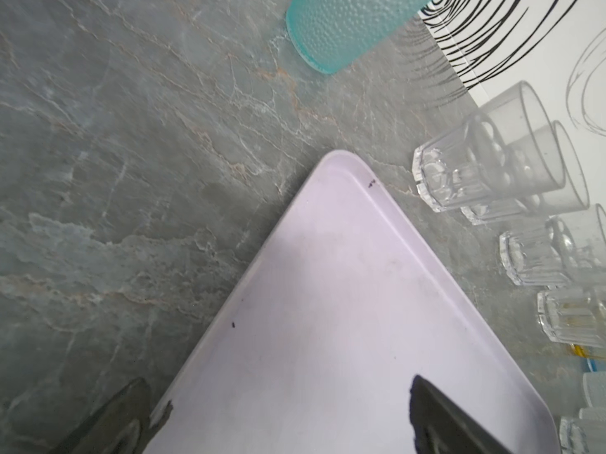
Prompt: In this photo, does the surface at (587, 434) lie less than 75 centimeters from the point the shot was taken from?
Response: Yes

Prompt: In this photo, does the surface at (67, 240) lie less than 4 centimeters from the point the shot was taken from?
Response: No

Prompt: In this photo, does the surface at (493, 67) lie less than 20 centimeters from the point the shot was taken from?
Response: No

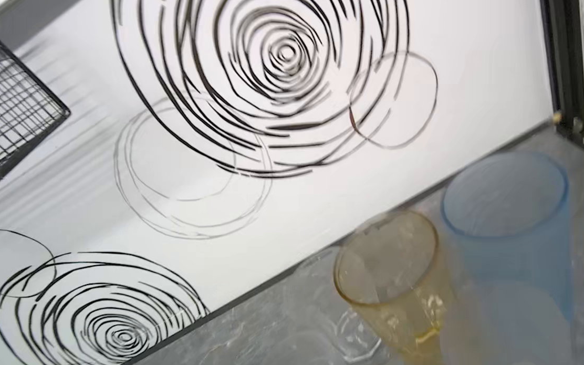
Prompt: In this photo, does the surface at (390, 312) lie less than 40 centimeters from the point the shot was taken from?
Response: Yes

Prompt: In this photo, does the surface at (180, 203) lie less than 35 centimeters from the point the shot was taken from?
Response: No

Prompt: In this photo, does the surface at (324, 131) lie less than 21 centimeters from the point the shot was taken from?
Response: No

